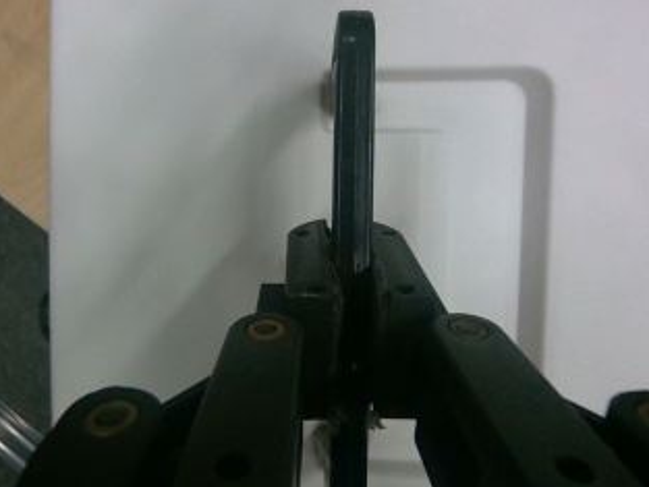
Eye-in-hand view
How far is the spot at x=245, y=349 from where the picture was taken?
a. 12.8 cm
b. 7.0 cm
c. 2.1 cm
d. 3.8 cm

b

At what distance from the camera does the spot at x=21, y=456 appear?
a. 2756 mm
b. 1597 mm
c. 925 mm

c

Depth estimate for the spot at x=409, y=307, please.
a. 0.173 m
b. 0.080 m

b

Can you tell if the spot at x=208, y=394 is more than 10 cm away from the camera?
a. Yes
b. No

b

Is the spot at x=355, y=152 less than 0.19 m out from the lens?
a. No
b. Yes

b

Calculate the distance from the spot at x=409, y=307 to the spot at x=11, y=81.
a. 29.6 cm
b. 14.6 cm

a

